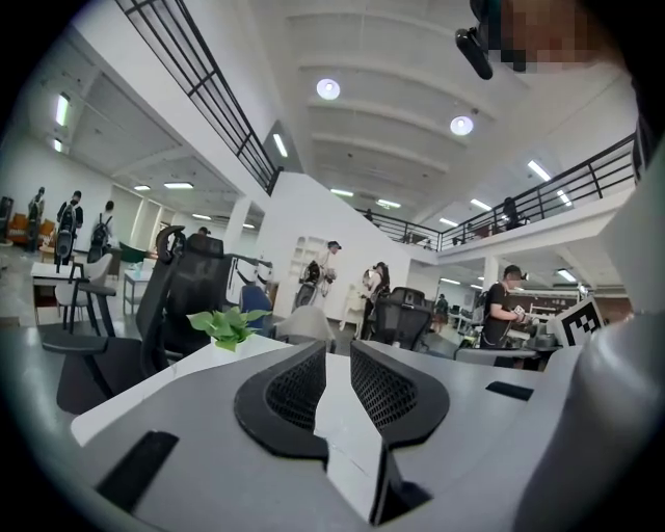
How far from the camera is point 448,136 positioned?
11.768ft

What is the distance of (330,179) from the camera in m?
7.200

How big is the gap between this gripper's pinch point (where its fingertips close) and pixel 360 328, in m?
3.106

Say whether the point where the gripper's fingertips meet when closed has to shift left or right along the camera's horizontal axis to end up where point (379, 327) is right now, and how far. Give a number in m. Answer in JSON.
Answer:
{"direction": "right", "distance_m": 0.407}

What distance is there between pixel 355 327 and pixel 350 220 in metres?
2.584

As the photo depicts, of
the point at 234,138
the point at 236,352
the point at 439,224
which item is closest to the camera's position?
the point at 236,352

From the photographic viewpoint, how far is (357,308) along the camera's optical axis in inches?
132.75

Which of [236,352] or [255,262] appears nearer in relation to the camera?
[236,352]

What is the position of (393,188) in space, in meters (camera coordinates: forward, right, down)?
(6.784, 2.723, -3.636)

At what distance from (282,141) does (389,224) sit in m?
4.926

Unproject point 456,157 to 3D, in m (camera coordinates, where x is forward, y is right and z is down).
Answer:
(4.152, 4.342, -3.881)

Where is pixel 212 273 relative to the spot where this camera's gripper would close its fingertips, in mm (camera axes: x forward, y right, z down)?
(1053, -1080, 22)

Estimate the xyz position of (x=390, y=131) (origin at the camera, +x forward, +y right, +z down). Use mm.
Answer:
(4195, 1830, -4513)

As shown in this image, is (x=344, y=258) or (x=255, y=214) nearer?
(x=344, y=258)

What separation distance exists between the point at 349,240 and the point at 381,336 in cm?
266.6

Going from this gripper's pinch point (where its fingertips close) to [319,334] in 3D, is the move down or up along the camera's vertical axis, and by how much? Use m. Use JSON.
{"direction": "down", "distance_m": 0.520}

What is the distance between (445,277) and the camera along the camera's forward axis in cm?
657.1

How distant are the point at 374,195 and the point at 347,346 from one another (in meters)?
7.405

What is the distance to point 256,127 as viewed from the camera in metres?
2.690

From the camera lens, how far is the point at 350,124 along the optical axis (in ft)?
14.006

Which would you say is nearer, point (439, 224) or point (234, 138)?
point (234, 138)

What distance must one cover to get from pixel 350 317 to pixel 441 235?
4.817 m

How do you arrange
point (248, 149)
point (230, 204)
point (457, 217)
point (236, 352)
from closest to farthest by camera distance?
point (236, 352) → point (248, 149) → point (230, 204) → point (457, 217)

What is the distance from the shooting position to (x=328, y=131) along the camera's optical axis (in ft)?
15.378

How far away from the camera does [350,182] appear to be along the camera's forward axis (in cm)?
709.4

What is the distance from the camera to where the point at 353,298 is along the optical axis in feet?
11.234

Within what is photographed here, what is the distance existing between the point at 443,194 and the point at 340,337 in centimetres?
731.4
